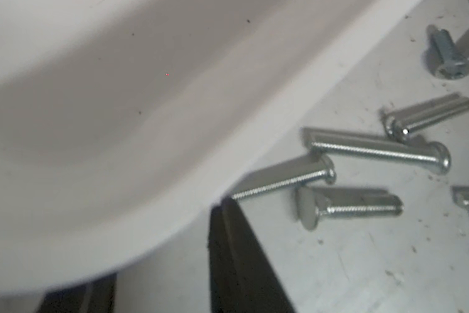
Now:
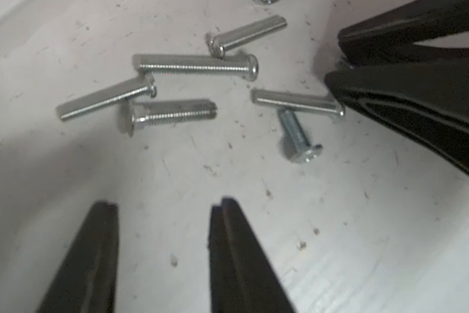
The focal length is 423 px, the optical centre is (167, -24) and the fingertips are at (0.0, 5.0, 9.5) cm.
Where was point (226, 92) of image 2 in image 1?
[405, 182]
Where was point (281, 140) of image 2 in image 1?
out of view
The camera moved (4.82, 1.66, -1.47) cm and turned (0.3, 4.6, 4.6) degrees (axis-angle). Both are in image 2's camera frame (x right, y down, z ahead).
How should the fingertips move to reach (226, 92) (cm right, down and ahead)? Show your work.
Same point in image 1: (405, 182)
Lens distortion: small
Without the rotation = (405, 182) rotated by (-0.3, -4.6, -4.6) degrees = (378, 158)
Shift in x = 378 − 226 = 152 px
Pixels from centre = 378 − 167 = 211 px
Depth = (focal length × move right − pixels from centre × move ahead) / shift = (423 × 4.82 − 211 × (-1.47)) / 152 = (2038.86 − (-310.17)) / 152 = 2349.03 / 152 = 15.5 cm
Right of the camera ≈ 2.2 cm
Down from the camera ≈ 4.0 cm
From the fingertips = (right, down, depth) − fingertips = (2.2, 4.0, 15.5) − (0.0, 5.0, 9.5) = (2.2, -1.0, 6.0) cm
Would closing now pinch that exact spot? no
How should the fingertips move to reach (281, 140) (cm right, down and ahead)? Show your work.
Same point in image 1: out of view, so can't triangulate
Estimated depth ≈ 15.1 cm
Right of the camera ≈ 4.1 cm
Down from the camera ≈ 5.5 cm
From the fingertips = (right, down, depth) − fingertips = (4.1, 5.5, 15.1) − (0.0, 5.0, 9.5) = (4.1, 0.5, 5.6) cm
Would closing now pinch that exact spot? no
